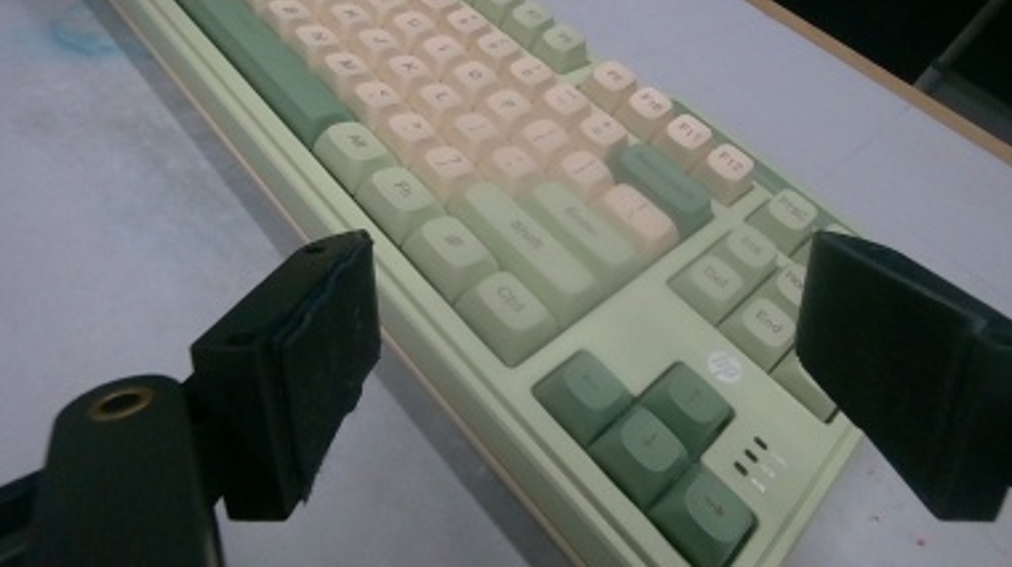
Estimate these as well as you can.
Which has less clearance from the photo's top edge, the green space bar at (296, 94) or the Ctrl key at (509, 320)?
the green space bar
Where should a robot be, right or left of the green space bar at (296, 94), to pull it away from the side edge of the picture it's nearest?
right
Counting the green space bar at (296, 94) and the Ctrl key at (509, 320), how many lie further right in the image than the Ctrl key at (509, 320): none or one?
none
